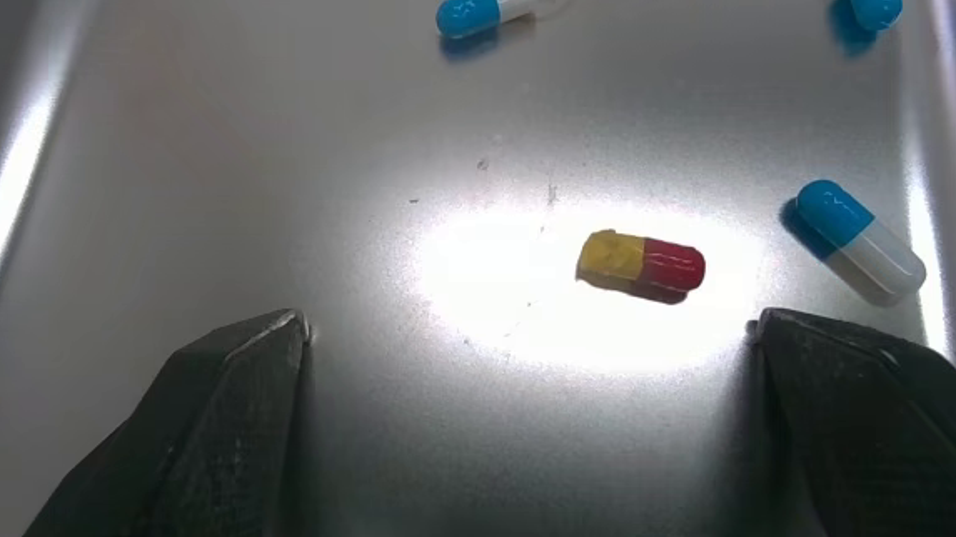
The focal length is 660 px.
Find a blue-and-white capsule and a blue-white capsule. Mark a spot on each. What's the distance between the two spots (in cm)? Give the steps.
Blue-and-white capsule: pixel (493, 4), depth ≈ 11.8 cm
Blue-white capsule: pixel (830, 209), depth ≈ 10.6 cm
Offset in the image plane ≈ 6.7 cm
Depth offset = 11.8 − 10.6 = 1.2 cm
Straight-line distance = √(offset in the image plane² + depth offset²) = √(6.7² + 1.2²) = 6.8 cm
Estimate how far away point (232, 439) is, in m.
0.072
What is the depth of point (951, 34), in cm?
11.6
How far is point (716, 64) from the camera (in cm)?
12.3
